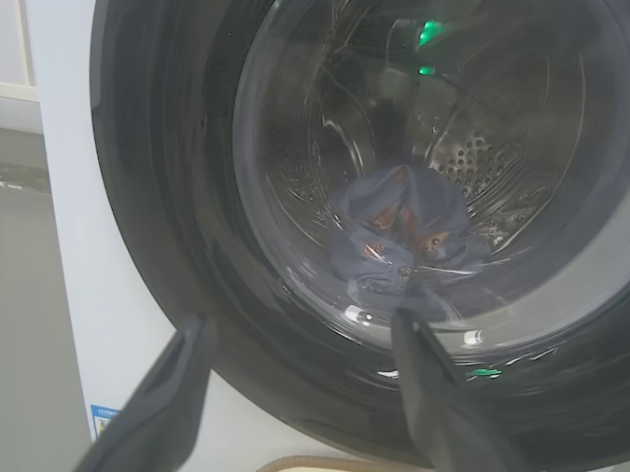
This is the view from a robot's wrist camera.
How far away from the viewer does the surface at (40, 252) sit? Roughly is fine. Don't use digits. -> One hundred one centimetres.
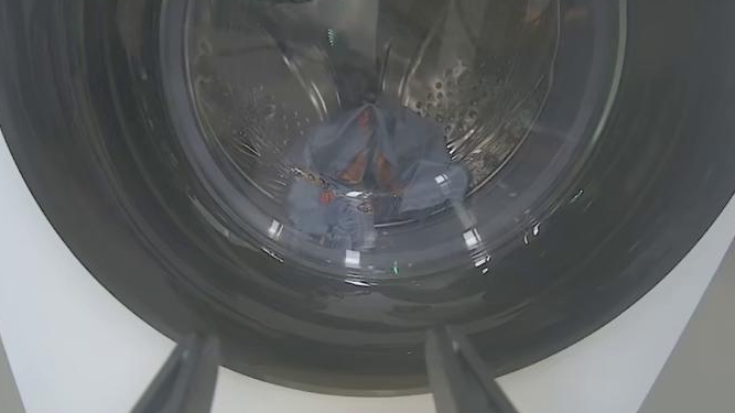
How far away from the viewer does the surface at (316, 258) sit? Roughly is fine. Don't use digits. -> Forty-four centimetres.
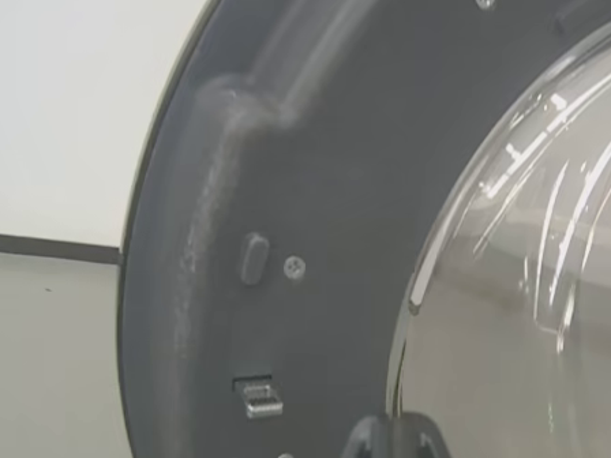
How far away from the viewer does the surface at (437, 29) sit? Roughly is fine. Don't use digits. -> Twenty-two centimetres.
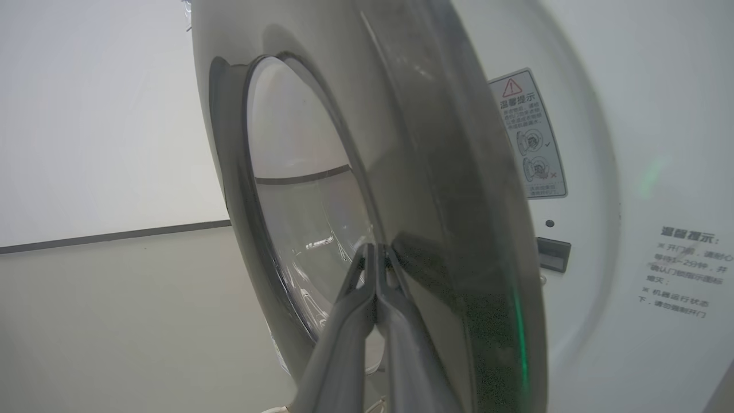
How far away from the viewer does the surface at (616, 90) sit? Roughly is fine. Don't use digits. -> Fourteen centimetres.
